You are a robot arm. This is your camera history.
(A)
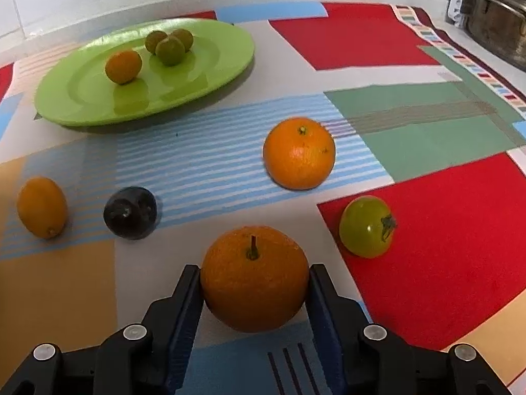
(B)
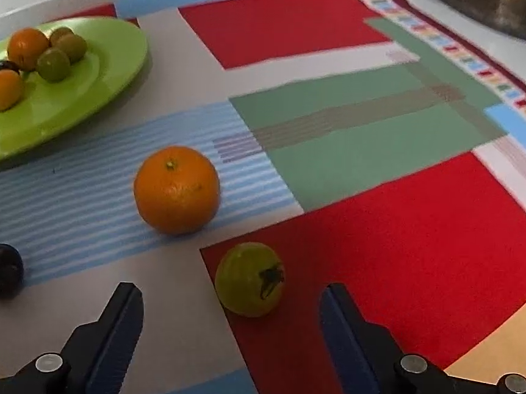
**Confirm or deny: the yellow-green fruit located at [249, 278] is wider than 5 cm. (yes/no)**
no

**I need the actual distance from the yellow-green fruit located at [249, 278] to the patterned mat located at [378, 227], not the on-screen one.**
8.1 cm

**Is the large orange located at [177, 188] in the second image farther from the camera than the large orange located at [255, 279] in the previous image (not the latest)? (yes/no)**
yes

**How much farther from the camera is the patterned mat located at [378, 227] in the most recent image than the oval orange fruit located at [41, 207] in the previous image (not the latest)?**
3.7 cm

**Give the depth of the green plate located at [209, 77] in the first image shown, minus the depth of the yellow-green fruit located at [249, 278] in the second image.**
10.8 cm

